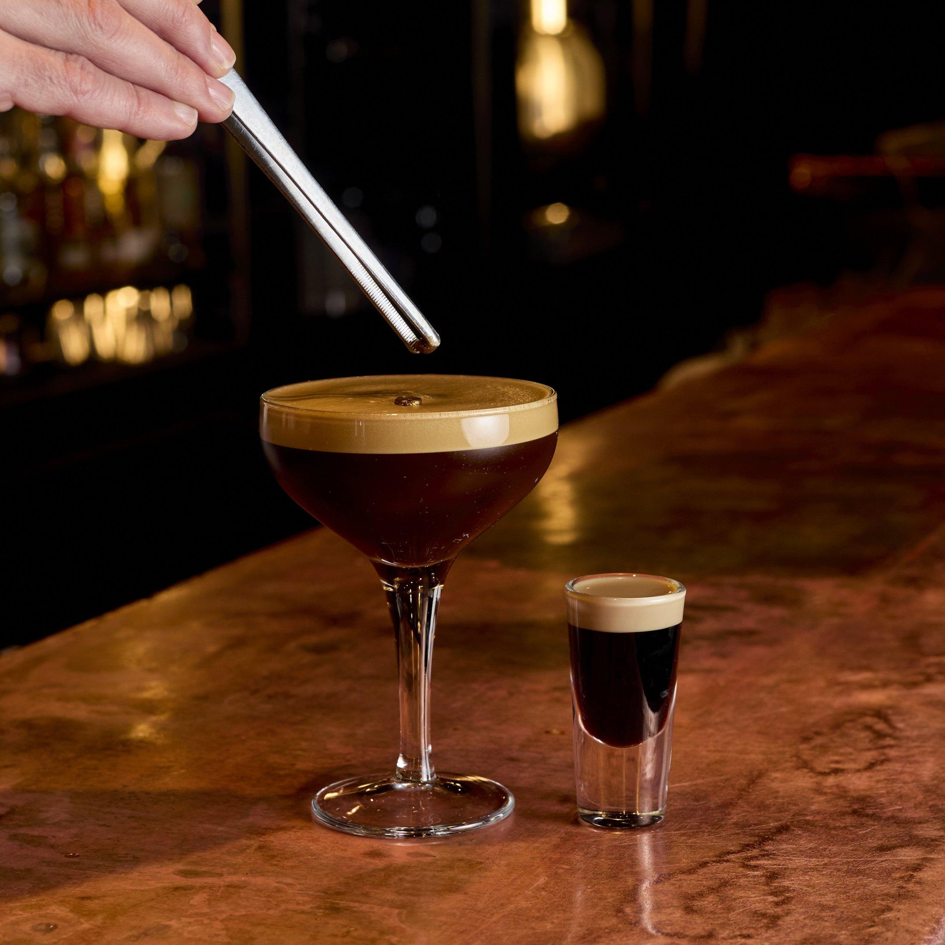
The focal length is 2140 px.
- the shot glass located at x=623, y=693 aperture needed: 3.2 cm
- max dimension of the foam on cocktail located at x=407, y=414: 9.4 cm
- the cocktail glass located at x=411, y=540 z distance from camera: 70.0 cm
